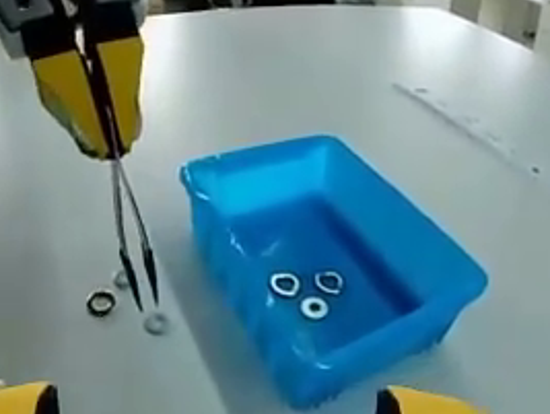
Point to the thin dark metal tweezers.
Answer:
[149, 268]

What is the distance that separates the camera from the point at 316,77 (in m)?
0.559

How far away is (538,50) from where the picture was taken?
2.160 metres

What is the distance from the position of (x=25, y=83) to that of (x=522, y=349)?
0.618 metres

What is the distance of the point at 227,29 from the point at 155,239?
54.7cm

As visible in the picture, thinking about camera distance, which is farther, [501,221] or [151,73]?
[151,73]

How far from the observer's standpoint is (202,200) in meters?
0.251

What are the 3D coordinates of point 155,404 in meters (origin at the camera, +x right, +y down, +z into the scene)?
(-0.058, 0.101, 0.198)

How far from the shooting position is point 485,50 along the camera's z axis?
80.3cm

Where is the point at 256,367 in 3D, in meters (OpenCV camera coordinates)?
(-0.008, 0.086, 0.223)

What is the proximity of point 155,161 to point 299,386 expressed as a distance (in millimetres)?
250

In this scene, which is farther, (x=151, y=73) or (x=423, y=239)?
(x=151, y=73)

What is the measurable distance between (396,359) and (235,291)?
0.320 feet

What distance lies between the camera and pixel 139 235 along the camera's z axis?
0.292 metres

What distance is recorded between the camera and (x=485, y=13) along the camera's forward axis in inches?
113.40

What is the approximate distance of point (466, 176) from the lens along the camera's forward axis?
0.396 meters

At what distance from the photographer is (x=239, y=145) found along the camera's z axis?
40.5 centimetres

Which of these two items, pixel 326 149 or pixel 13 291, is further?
pixel 326 149
